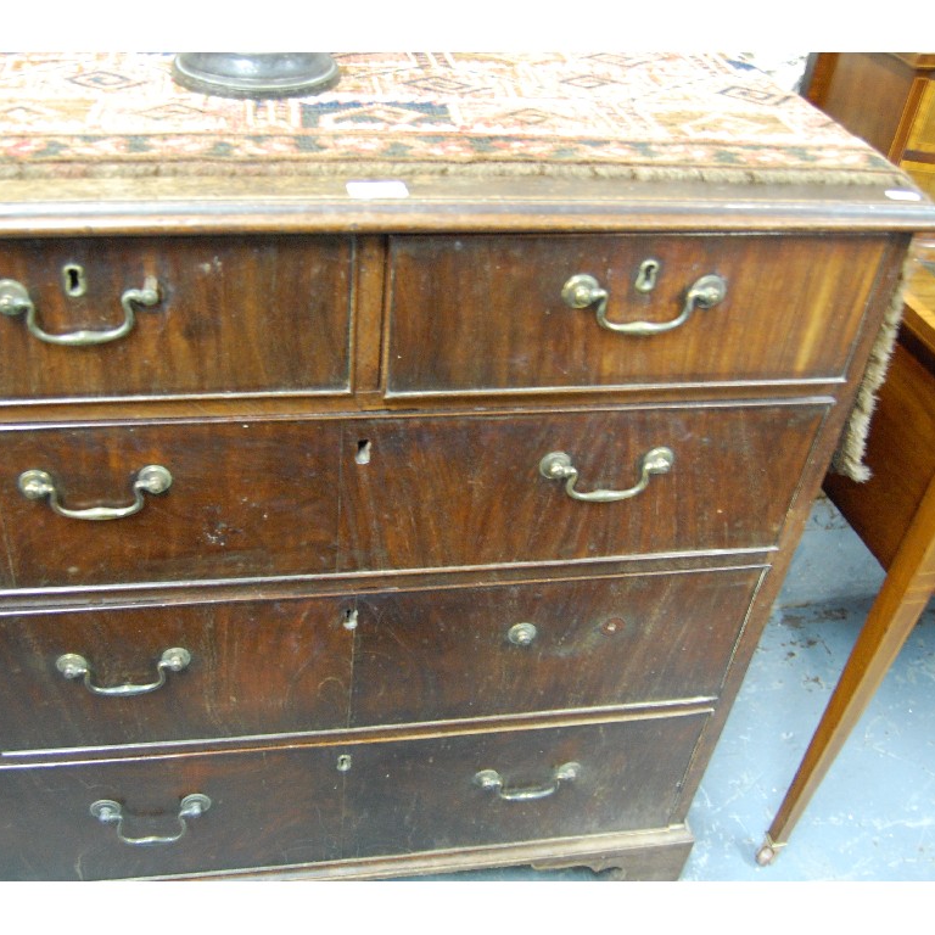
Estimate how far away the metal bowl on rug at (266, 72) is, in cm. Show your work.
Opposite edges: (172, 75), (339, 74)
True span ≈ 16.1 cm
Span in the image = √((339 - 172)² + (75 - 74)²) = 167 px
Focal length ≈ 1030 px
Distance from the camera = focal length × true span / span in the image = 1030 × 16.1 / 167 = 99.3 cm
